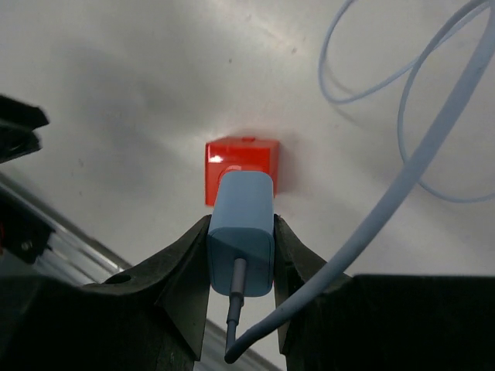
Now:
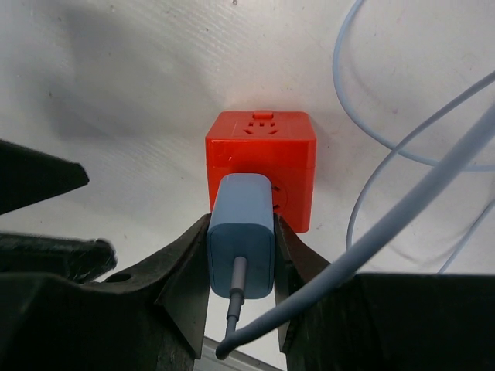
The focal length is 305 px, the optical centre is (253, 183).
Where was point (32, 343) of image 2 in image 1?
on the gripper
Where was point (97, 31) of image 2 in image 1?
[158, 81]
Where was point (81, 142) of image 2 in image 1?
[140, 146]
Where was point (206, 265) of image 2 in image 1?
on the gripper
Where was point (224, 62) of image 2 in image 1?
[225, 96]
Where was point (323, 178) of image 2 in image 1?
[288, 172]
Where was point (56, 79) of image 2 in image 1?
[133, 107]
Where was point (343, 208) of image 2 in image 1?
[304, 196]
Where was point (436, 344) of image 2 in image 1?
on the gripper
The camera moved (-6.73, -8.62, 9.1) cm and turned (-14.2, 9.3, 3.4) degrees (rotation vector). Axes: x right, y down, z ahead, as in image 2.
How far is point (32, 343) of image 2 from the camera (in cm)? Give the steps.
Match in image 1: it moves with the camera, so can't triangulate
Estimated depth ≈ 3.7 cm
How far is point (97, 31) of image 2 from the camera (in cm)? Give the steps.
Match in image 1: (158, 81)
Lens distortion: small
With the camera's turn undone = (158, 81) rotated by (14.2, -9.3, -3.4) degrees = (73, -16)
Parallax in y = -16 − 31 = -47 px
Pixels from centre = -16 − 183 = -199 px
Depth = (focal length × move down − pixels from centre × move ahead) / parallax = (305 × (-8.62) − (-199) × 9.1) / (-47) = (-2629.1 − (-1810.9)) / (-47) = -818.2 / (-47) = 17.4 cm
